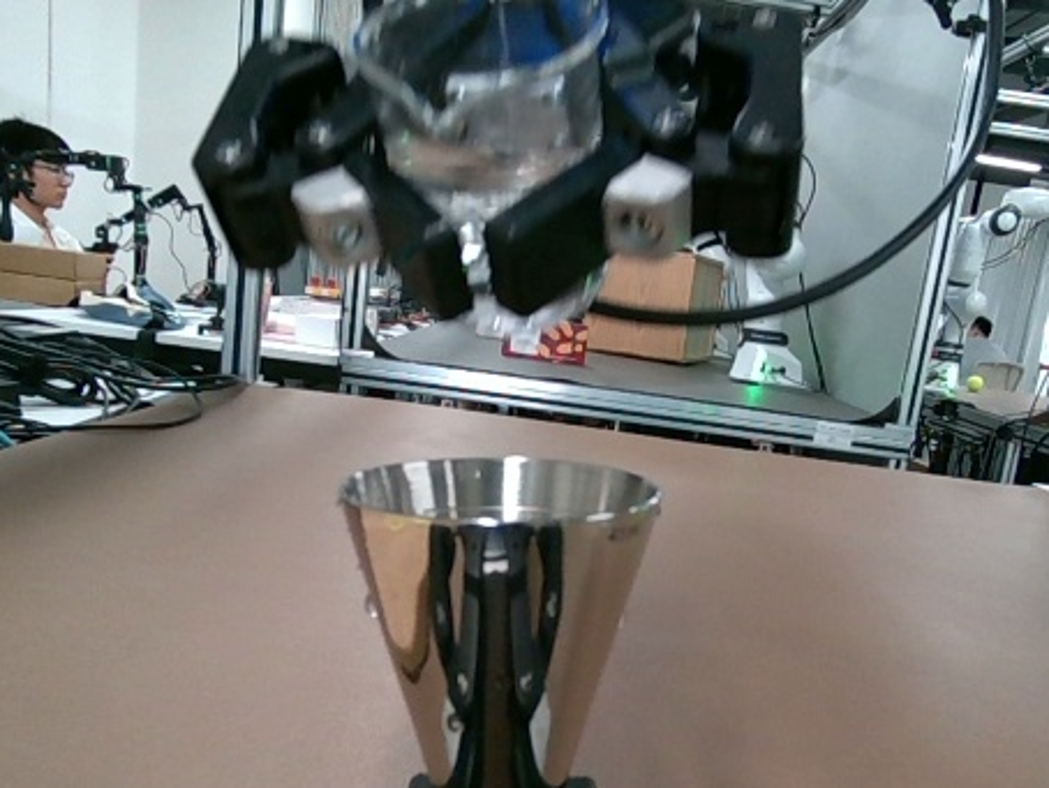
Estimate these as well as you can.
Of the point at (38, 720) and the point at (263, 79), the point at (263, 79) is higher.
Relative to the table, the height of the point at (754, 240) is 20.1cm.
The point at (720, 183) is 21.3cm above the table.
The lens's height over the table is 18.3cm.
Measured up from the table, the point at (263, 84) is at 22.6cm.
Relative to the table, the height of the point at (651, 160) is 21.6cm.
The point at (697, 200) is 20.8cm above the table.
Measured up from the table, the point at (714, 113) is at 23.2cm.
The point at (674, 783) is 0.0cm above the table.
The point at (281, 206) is 19.5cm above the table.
